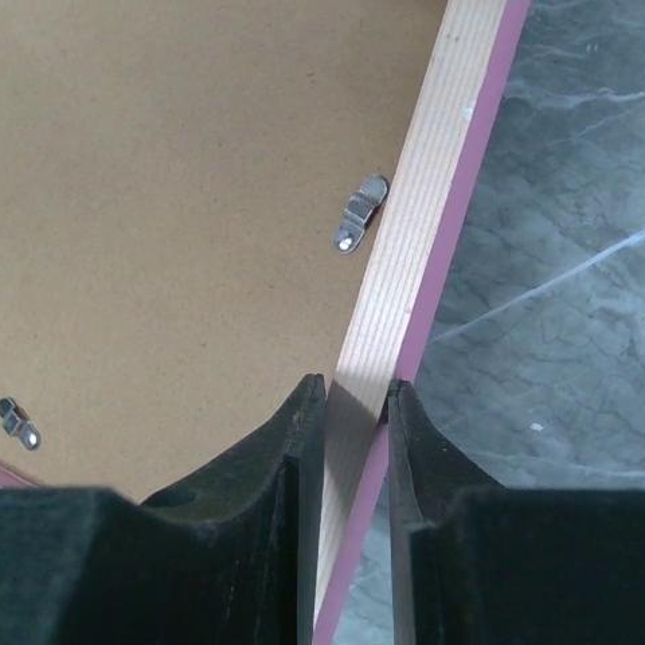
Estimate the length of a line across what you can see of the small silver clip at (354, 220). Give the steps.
Physical size ≈ 2.8 cm
Opposite edges: (338, 249), (380, 176)
Size in pixels = sqrt((380 - 338)^2 + (249 - 176)^2) = 84 px
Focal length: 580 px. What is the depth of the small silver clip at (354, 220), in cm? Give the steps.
Depth = focal length * physical size / size in pixels = 580 * 2.8 / 84 = 19.3 cm
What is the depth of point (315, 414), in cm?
12.0
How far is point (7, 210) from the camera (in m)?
0.238
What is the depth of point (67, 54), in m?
0.236
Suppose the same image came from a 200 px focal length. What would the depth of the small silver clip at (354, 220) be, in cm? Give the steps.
Depth = focal length * physical size / size in pixels = 200 * 2.8 / 84 = 6.7 cm
